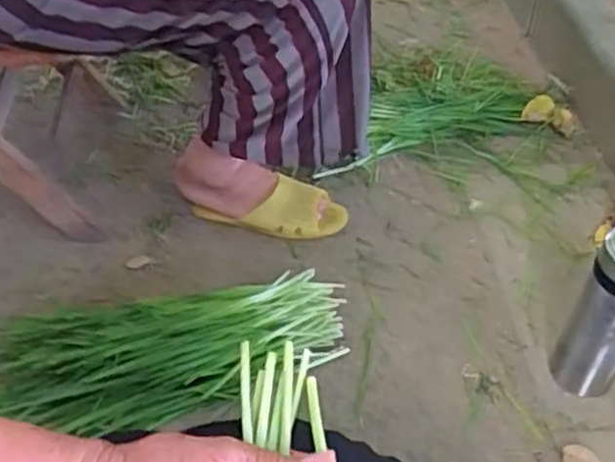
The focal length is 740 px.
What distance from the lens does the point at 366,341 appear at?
0.992 meters

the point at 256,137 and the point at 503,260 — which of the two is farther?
the point at 503,260

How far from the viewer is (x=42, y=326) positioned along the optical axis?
38.26 inches

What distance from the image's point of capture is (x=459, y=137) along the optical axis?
130.7cm

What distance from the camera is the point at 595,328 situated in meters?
0.867

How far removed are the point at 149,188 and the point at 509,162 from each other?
0.614 metres

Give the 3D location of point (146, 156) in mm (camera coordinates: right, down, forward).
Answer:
(-270, -125, 1245)

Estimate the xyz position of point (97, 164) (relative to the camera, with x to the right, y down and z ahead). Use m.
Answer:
(-0.346, -0.110, 1.224)

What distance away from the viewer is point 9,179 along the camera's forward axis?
3.270ft

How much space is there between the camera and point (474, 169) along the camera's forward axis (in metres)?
1.267

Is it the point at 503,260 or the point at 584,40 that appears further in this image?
the point at 584,40

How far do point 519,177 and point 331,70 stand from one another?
0.485 metres

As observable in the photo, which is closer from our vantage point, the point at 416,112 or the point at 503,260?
the point at 503,260

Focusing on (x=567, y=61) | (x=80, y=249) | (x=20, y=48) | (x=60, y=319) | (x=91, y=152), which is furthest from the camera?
(x=567, y=61)

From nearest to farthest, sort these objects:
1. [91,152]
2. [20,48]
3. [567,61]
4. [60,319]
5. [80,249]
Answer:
1. [20,48]
2. [60,319]
3. [80,249]
4. [91,152]
5. [567,61]

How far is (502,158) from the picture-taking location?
4.207 feet

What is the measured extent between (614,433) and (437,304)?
0.932 feet

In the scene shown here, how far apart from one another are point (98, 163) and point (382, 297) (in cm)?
52.7

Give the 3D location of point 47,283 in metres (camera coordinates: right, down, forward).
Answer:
(-0.363, 0.074, 1.039)

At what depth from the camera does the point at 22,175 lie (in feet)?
3.280

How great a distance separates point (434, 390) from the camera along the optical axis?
36.84 inches

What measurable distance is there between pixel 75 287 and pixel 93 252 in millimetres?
59

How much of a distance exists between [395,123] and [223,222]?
36.5cm
